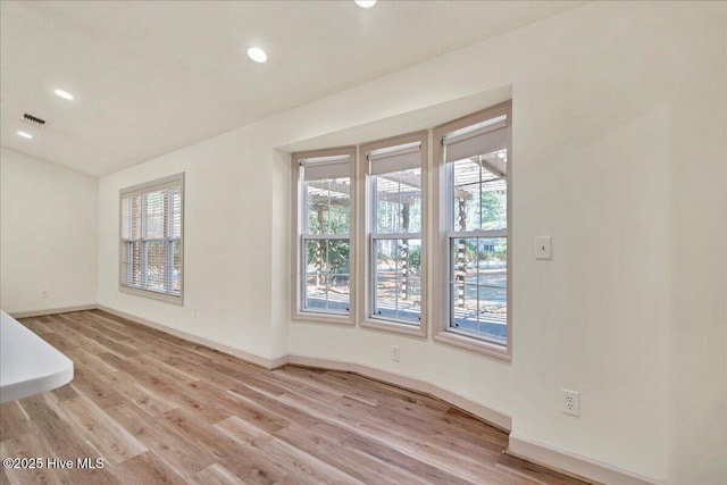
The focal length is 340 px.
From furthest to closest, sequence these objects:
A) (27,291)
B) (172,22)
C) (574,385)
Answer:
(27,291), (172,22), (574,385)

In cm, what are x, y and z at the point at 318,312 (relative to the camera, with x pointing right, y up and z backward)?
(-46, -72, -351)

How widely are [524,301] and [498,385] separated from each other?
2.21 ft

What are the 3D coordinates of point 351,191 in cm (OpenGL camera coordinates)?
(-11, 49, -331)

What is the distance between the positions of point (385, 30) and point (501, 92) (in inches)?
32.4

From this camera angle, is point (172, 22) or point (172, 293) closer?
point (172, 22)

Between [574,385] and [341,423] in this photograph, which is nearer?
[574,385]

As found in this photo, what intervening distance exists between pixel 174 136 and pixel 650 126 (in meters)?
4.54

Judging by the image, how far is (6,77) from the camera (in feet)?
11.3

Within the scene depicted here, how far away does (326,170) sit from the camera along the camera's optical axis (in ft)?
11.4

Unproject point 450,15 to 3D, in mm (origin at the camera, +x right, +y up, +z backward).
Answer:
(501, 1309, -1985)

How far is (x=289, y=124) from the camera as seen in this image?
3.27 m

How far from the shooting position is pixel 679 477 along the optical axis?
1583mm

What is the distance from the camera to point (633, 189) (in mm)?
1691

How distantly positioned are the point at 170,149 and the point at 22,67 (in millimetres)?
1571

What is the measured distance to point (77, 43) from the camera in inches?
108

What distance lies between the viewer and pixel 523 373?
2010 mm

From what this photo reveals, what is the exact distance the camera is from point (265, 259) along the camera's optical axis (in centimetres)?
346

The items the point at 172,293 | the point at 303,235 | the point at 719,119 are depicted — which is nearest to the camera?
the point at 719,119

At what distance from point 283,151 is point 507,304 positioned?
8.27 feet

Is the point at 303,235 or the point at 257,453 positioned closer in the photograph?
the point at 257,453

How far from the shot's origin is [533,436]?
1960 millimetres

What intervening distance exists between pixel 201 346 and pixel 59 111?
10.7 feet
